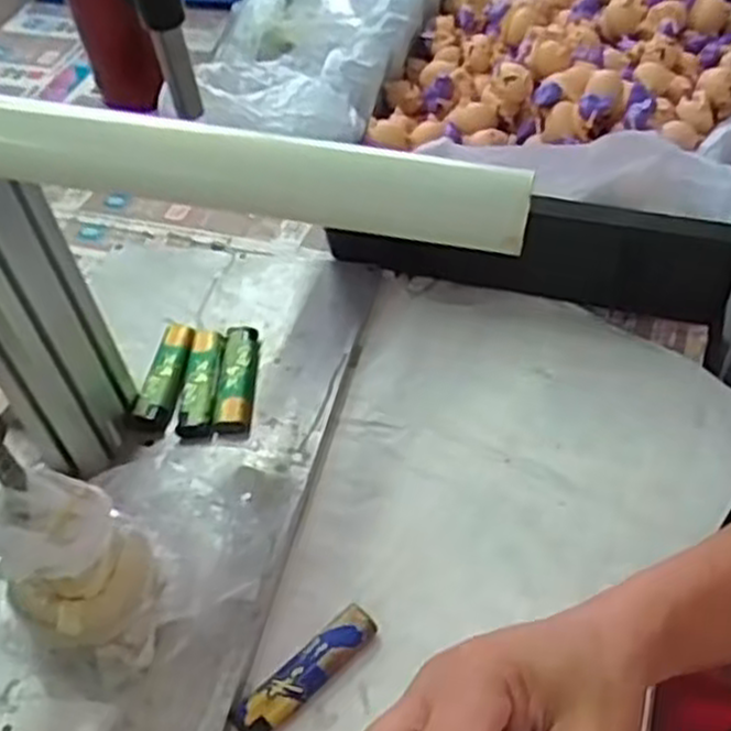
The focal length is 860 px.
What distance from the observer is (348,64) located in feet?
1.992

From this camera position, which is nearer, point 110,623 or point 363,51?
point 110,623

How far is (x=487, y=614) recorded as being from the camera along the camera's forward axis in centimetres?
43.5

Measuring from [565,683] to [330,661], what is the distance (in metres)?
0.164

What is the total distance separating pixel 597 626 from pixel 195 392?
300mm

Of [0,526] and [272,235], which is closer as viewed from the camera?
[0,526]

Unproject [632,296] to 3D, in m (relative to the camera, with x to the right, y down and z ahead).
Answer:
(0.172, -0.044, 0.546)

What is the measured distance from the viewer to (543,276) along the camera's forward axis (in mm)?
563

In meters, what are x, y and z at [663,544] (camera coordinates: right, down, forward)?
(0.160, 0.096, 0.448)

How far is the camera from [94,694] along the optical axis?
1.377 ft

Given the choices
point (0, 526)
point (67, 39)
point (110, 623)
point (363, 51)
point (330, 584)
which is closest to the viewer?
point (0, 526)

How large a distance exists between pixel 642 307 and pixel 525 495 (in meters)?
0.161

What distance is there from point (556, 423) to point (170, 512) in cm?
22.8

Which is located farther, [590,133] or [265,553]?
[590,133]

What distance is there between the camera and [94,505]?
383mm

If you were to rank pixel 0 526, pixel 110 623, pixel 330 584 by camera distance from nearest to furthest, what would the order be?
pixel 0 526 → pixel 110 623 → pixel 330 584

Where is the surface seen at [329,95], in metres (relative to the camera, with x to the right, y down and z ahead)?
(-0.022, -0.175, 0.569)

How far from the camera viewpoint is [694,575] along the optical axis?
34.9cm

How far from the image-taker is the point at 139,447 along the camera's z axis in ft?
1.725

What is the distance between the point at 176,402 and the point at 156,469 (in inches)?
2.05

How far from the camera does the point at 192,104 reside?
0.469 metres

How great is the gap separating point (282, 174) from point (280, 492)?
302mm

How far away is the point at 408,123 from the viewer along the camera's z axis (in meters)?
0.612
